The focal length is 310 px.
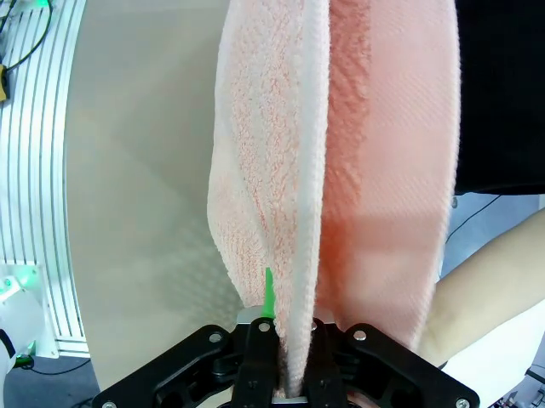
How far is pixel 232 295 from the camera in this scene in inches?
20.83

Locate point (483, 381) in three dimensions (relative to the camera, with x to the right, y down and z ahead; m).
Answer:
(0.817, 0.670, 0.869)

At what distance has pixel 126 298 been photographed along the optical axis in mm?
475

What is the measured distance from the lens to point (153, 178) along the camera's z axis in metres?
0.465

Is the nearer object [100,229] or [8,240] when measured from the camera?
[100,229]

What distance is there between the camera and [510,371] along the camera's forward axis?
3.102 feet

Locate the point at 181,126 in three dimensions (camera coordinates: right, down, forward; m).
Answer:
(-0.147, -0.134, 0.466)

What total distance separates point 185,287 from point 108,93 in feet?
1.145

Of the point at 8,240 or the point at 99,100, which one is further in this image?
the point at 8,240

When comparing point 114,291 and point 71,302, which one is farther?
point 71,302

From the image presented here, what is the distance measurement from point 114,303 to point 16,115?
46.5cm

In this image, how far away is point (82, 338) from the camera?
1.908ft

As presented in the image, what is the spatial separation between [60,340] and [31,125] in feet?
1.630

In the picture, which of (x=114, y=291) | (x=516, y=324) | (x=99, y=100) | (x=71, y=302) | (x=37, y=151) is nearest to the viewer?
(x=99, y=100)

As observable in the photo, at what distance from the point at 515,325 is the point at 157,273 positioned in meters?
1.250

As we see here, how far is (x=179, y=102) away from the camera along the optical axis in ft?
1.507

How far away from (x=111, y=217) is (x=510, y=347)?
141.0 centimetres

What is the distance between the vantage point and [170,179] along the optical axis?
0.473m

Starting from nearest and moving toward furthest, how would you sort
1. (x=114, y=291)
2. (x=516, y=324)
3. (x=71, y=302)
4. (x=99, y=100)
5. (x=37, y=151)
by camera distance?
(x=99, y=100), (x=114, y=291), (x=37, y=151), (x=71, y=302), (x=516, y=324)

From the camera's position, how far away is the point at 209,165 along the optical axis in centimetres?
48.8

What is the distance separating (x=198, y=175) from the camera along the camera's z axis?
486 mm

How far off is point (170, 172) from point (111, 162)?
0.324 feet

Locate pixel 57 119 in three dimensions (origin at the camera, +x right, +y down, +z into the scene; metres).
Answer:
(-0.451, -0.189, 0.513)
